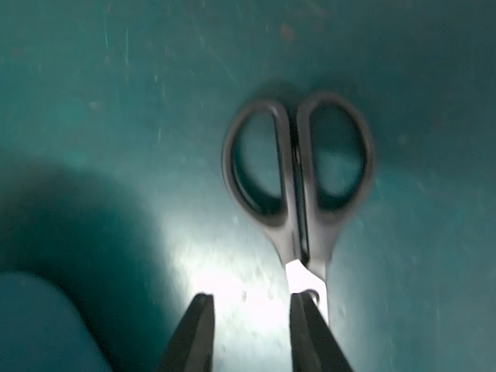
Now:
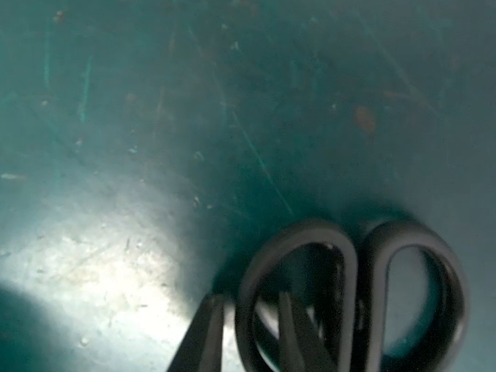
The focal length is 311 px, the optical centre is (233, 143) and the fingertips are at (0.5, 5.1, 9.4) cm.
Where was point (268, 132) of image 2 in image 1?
[229, 51]
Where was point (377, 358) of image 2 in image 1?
[312, 187]
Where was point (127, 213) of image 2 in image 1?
[158, 117]
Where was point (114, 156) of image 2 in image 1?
[146, 83]
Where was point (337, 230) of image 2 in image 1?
[272, 99]
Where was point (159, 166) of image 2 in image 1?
[171, 84]
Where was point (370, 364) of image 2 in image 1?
[306, 191]
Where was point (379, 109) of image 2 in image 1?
[295, 23]
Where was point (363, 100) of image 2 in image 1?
[284, 20]
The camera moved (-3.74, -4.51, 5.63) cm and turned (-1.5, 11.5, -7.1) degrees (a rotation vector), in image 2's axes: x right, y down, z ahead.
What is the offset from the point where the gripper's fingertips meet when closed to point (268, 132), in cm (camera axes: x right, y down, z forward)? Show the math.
In image 1: (229, 51)
Lens distortion: small, but non-square pixels can throw off triangulation
Depth by eye ≈ 9.4 cm
Right of the camera = (x − centre x) × depth / focal length = (268 − 233) × 9.4 / 311 = 1.1 cm
Down from the camera = (y − centre y) × depth / focal length = (132 − 143) × 9.4 / 311 = -0.3 cm
From the fingertips = (right, down, depth) − fingertips = (1.1, -0.3, 9.4) − (0.5, 5.1, 9.4) = (0.6, -5.4, 0.0) cm
Between the fingers? no
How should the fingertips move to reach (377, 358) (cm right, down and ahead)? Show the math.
In image 1: (312, 187)
Lens distortion: small
With the camera's turn undone = (312, 187) rotated by (1.5, -11.5, 7.1) degrees = (243, 183)
Shift in y = 183 − 358 = -175 px
Pixels from centre = 183 − 143 = 40 px
Depth = (focal length × move down − pixels from centre × move ahead) / shift = (311 × (-4.51) − 40 × 5.63) / (-175) = (-1402.61 − 225.2) / (-175) = -1627.81 / (-175) = 9.3 cm
Right of the camera ≈ 4.3 cm
Down from the camera ≈ 6.0 cm
From the fingertips = (right, down, depth) − fingertips = (4.3, 6.0, 9.3) − (0.5, 5.1, 9.4) = (3.8, 0.9, -0.1) cm
Between the fingers? maybe
